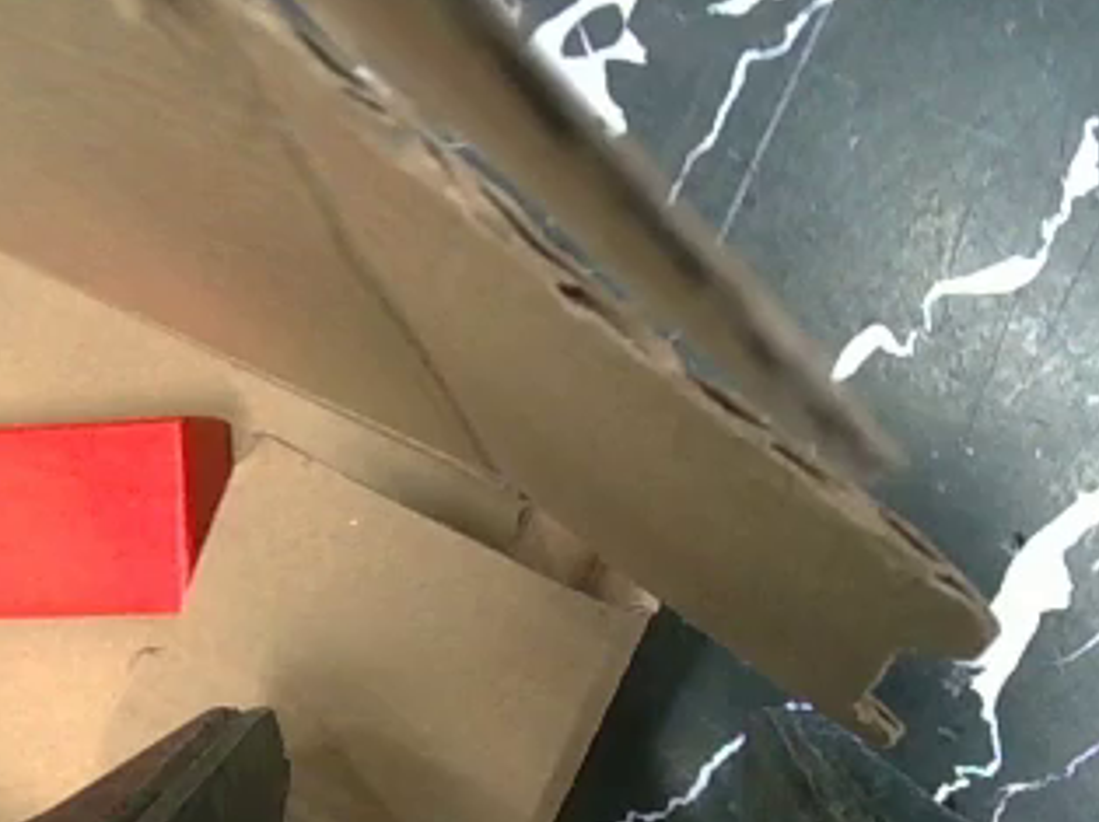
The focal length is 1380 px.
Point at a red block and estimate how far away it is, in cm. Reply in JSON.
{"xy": [64, 519], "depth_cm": 19.9}
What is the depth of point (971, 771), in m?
0.186
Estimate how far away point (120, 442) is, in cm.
19.6
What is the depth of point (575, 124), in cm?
19.3
